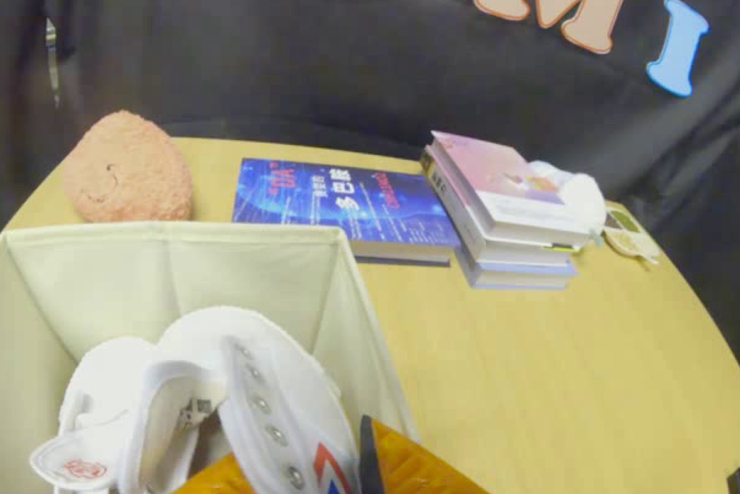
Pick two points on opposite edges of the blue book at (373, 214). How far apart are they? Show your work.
True span ≈ 26.0 cm
Opposite edges: (235, 198), (452, 224)
Span in the image = √((452 − 235)² + (224 − 198)²) = 219 px
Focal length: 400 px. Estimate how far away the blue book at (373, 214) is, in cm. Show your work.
Distance from the camera = focal length × true span ÷ span in the image = 400 × 26.0 ÷ 219 = 47.5 cm
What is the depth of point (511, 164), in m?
0.545
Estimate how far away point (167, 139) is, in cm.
39.9
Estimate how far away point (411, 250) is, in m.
0.448
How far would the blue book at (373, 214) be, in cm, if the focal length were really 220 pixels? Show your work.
Distance from the camera = focal length × true span ÷ span in the image = 220 × 26.0 ÷ 219 = 26.1 cm
